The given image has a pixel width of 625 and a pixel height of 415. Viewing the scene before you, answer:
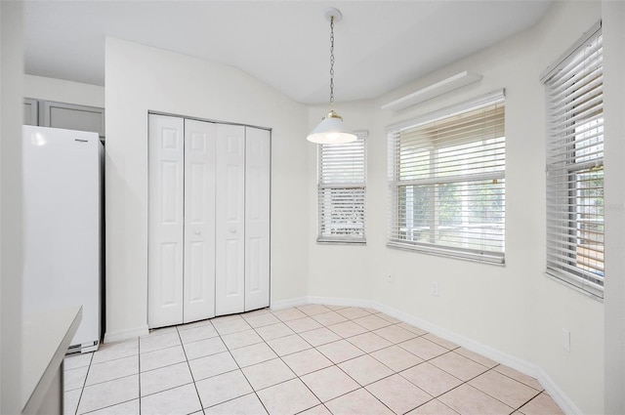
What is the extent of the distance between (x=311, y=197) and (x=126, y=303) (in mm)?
2297

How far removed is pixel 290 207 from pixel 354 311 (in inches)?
58.6

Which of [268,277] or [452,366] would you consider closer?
[452,366]

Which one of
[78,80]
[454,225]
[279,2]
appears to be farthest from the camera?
[78,80]

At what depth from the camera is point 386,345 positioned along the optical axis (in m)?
2.71

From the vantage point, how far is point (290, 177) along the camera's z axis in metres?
3.79

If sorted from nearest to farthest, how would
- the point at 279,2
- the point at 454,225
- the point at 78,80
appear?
the point at 279,2, the point at 454,225, the point at 78,80

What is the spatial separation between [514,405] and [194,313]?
2866 millimetres

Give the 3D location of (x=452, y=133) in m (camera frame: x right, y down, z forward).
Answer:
(1.34, -0.71, 2.86)

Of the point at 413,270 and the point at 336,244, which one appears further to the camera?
the point at 336,244

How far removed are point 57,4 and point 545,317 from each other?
4.35m

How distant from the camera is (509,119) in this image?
2381mm

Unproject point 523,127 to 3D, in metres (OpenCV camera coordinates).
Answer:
(1.61, -0.61, 2.28)

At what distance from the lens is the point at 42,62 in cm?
316

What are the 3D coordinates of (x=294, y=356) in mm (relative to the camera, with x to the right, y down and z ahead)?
(-151, 1249, 2498)

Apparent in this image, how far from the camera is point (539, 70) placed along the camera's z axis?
84.7 inches

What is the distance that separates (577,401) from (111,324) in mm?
3548

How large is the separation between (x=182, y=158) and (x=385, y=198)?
231cm

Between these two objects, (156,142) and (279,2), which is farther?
(156,142)

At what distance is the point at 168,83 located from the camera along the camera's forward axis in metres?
3.03

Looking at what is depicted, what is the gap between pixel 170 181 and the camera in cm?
309

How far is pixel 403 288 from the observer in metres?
3.30

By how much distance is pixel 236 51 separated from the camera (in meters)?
3.04
